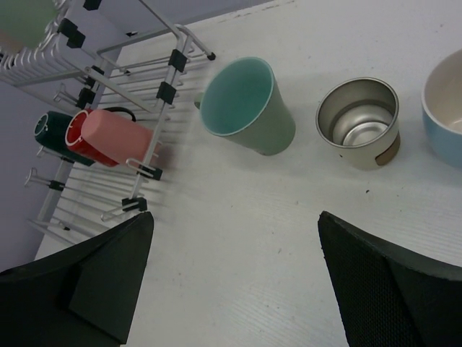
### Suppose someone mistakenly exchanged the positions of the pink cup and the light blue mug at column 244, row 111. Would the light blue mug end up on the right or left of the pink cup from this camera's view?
left

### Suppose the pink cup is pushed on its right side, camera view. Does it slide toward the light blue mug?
no

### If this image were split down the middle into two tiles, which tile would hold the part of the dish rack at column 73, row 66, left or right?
left

